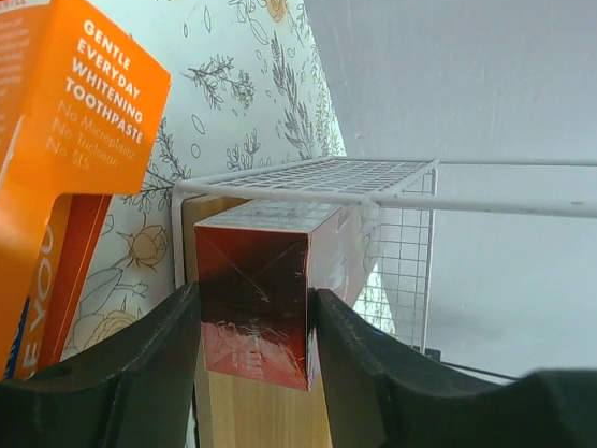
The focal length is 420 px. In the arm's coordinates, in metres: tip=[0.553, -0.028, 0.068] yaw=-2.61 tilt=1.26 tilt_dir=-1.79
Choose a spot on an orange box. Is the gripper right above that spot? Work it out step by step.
Orange box: pixel (56, 102)
Where the gripper would land: (156, 285)
Offset right in the image ≈ -0.074 m
Offset up in the image ≈ 0.053 m
Image right, in the arm's axes = (cos(yaw), sin(yaw)) = (cos(-2.61), sin(-2.61)) = (-0.862, -0.507)
Image up, in the arm's axes = (-sin(yaw), cos(yaw)) = (0.507, -0.862)
Move = offset right * image right + offset up * image up = -0.074 * (-0.862, -0.507) + 0.053 * (0.507, -0.862) = (0.091, -0.008) m
Target = tip + move = (0.553, -0.028) + (0.091, -0.008) = (0.644, -0.036) m
Length of the move = sqrt(0.091^2 + (-0.008)^2) = 0.091 m
Lined up (within 0.02 m)? 0.091 >= 0.02, so no
